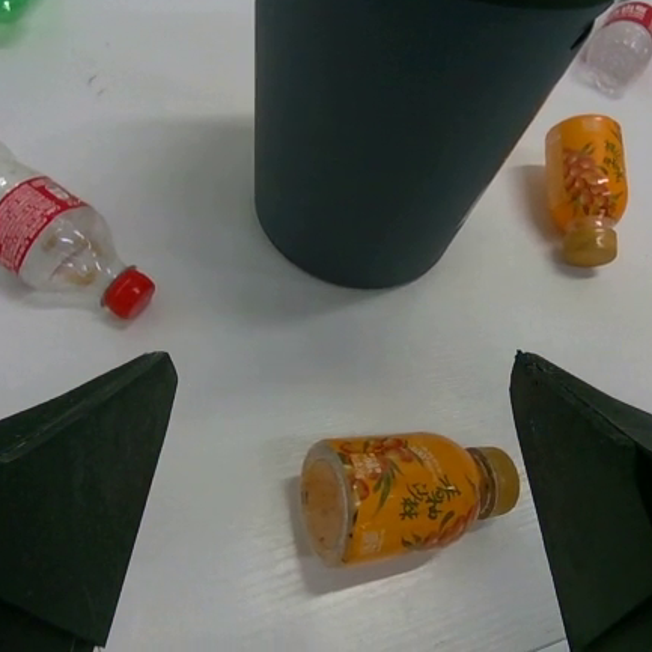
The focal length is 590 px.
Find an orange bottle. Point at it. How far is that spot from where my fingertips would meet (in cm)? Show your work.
Where the fingertips would meet: pixel (336, 365), depth: about 14.9 cm
Orange bottle: pixel (402, 494), depth: about 29.0 cm
Ahead = object depth - fingertip depth = 29.0 - 14.9 = 14.1 cm
Right of the fingertips: about 2.6 cm
Down from the fingertips: about 8.1 cm
Straight-line distance = sqrt(ahead^2 + right^2 + down^2) = sqrt(14.1^2 + 2.6^2 + 8.1^2) = 16.5 cm
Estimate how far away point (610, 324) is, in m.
0.452
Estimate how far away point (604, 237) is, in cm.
45.0
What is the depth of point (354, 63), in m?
0.267
